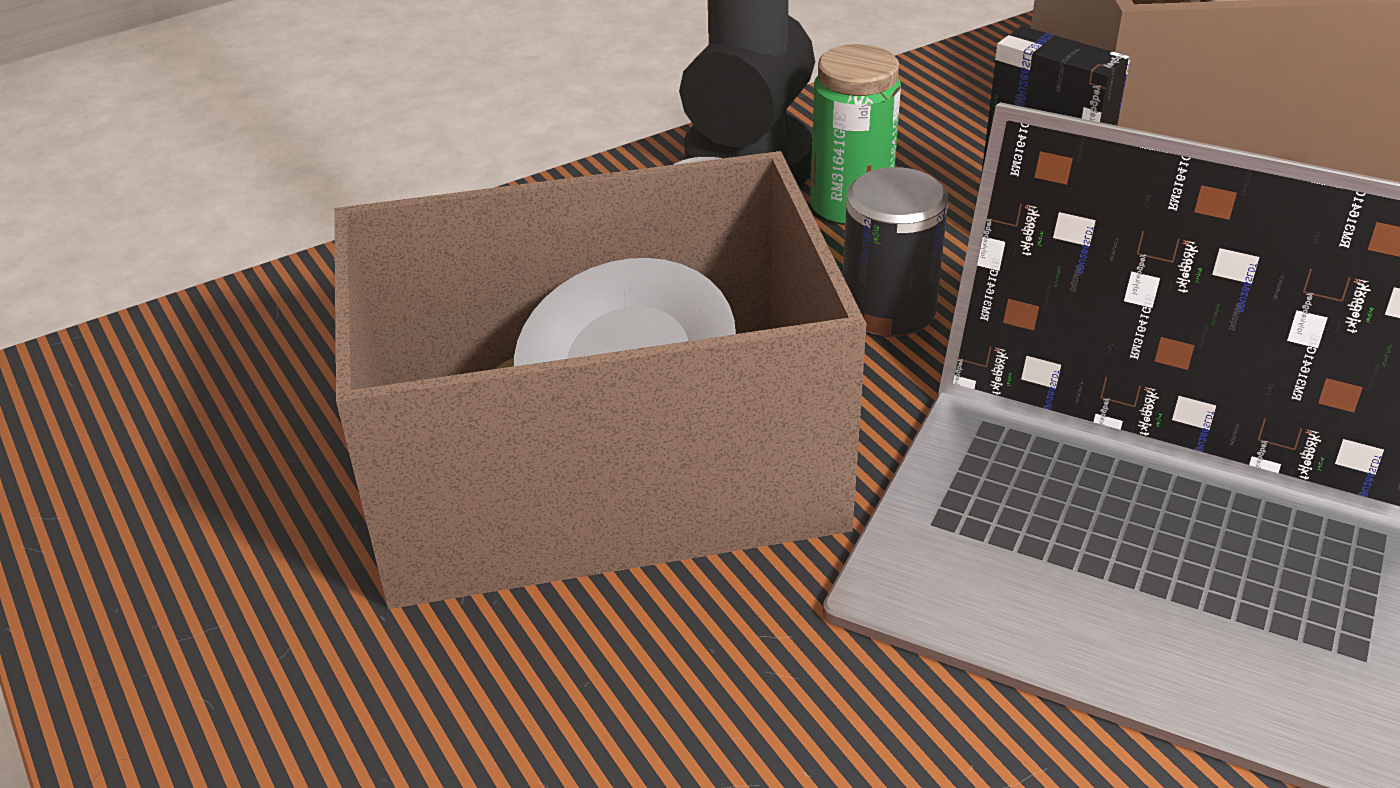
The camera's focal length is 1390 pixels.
Question: What's nearer the camera in this picture, the surface at (484, 27) or the surface at (1061, 63)?
Answer: The surface at (1061, 63).

Question: Which is farther out, the surface at (945, 309) or the laptop at pixel (1163, 452)?
Answer: The surface at (945, 309).

Question: Distance between the surface at (863, 427) and the can at pixel (895, 248) please
Answer: About 13.3 cm.

Question: What's the camera's distance to the can at pixel (895, 248)?
Answer: About 101.0 cm.

Question: Nearer to camera: the surface at (925, 472), or the jar at pixel (852, 122)?
Answer: The surface at (925, 472).

Question: How far would I have to move to get from the surface at (818, 132) to the laptop at pixel (1163, 452) in a straight line?
Answer: About 39.0 cm.

